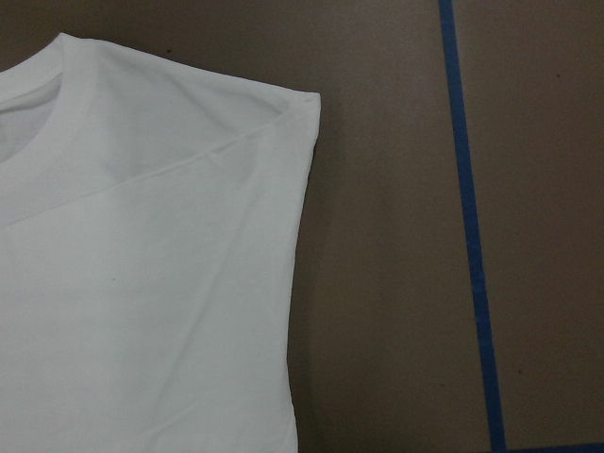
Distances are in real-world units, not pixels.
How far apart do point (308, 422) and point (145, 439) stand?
118 millimetres

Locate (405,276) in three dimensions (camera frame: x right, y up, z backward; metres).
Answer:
(0.073, -0.037, -0.313)

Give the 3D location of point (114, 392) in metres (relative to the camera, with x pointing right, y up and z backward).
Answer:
(-0.137, -0.122, -0.317)

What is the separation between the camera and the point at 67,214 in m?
0.332

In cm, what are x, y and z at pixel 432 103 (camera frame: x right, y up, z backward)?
(9.6, 9.0, -32.3)

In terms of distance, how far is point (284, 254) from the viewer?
1.034 feet

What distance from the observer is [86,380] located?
31.9cm

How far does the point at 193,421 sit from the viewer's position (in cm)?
31.2

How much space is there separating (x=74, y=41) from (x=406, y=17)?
0.258 metres

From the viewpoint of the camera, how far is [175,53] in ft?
1.117

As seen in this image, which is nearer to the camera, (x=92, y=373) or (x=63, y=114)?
(x=92, y=373)

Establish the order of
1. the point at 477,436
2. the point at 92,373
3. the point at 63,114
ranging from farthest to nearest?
the point at 63,114 > the point at 92,373 > the point at 477,436

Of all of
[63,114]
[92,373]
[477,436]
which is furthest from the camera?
[63,114]

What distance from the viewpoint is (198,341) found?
316mm

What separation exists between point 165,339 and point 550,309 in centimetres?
27.4

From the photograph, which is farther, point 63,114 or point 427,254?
point 63,114

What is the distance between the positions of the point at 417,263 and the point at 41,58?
1.091 ft

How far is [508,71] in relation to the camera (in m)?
0.322

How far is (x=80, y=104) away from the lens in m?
0.340

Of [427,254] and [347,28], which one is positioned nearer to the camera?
[427,254]

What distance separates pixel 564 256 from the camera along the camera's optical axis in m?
0.307

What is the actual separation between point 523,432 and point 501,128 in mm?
213

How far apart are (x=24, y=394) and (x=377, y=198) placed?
0.981ft
